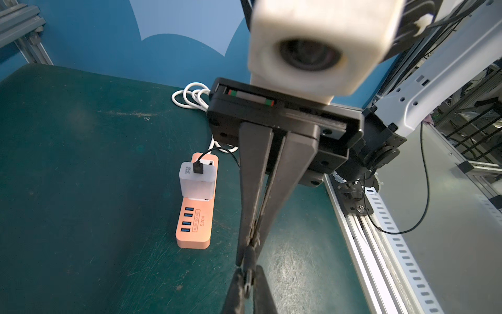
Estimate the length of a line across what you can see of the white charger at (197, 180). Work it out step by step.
Actual size ≈ 4.9 cm
Opposite edges: (180, 180), (215, 182)
Apparent size = √((215 − 180)² + (182 − 180)²) = 35 px
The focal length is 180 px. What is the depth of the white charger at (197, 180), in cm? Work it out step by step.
Depth = focal length × actual size ÷ apparent size = 180 × 4.9 ÷ 35 = 25.2 cm
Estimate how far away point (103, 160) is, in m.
0.311
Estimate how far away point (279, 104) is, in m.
0.115
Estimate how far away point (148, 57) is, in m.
0.449
